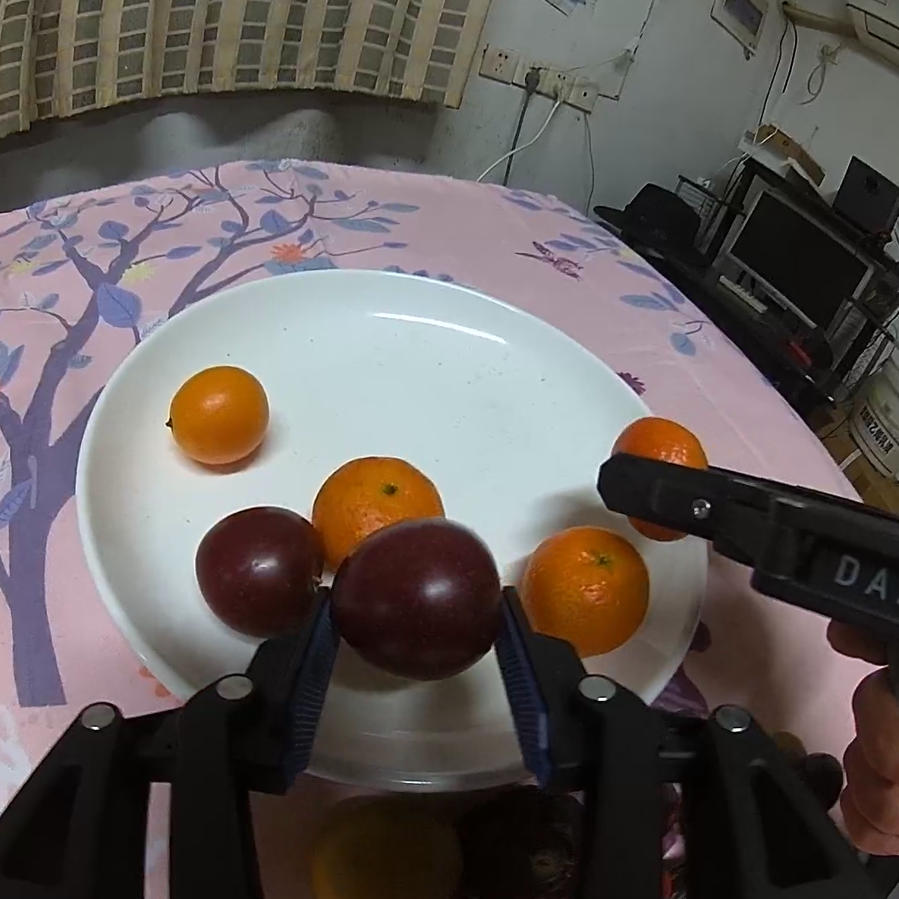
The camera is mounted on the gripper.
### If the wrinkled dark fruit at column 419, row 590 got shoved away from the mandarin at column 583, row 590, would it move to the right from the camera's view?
no

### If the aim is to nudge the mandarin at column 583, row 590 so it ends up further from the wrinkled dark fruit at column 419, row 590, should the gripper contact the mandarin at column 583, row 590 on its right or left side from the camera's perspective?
left

